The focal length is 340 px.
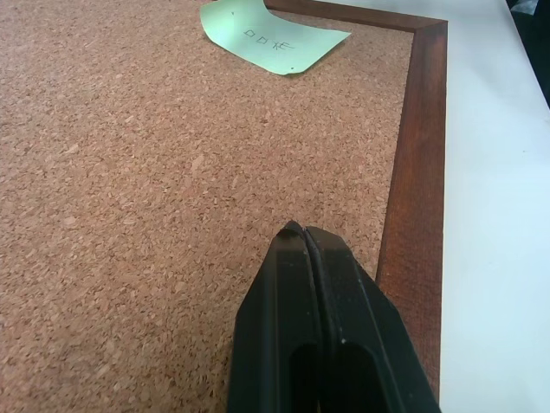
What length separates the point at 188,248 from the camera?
0.103 metres

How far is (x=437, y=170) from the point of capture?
125 mm

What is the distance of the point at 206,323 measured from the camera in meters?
0.089

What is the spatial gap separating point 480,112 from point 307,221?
10.5cm

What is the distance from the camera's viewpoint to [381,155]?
0.132 meters

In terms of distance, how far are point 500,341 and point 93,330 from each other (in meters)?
0.108

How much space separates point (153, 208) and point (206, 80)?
0.257 ft

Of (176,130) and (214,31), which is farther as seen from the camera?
(214,31)

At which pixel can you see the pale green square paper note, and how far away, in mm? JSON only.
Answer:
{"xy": [271, 36], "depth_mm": 190}

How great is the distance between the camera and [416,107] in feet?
0.494

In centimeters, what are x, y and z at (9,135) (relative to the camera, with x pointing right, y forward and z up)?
(-10.5, 13.3, 2.8)

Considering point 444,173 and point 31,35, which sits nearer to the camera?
point 444,173

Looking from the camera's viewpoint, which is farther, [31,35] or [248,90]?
[31,35]

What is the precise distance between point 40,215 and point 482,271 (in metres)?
0.140

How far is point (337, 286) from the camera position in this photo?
0.069 m

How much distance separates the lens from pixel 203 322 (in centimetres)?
9.0

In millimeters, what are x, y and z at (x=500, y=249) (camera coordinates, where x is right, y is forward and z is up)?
(72, 108, -14)

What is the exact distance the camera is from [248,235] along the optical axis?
0.107 metres
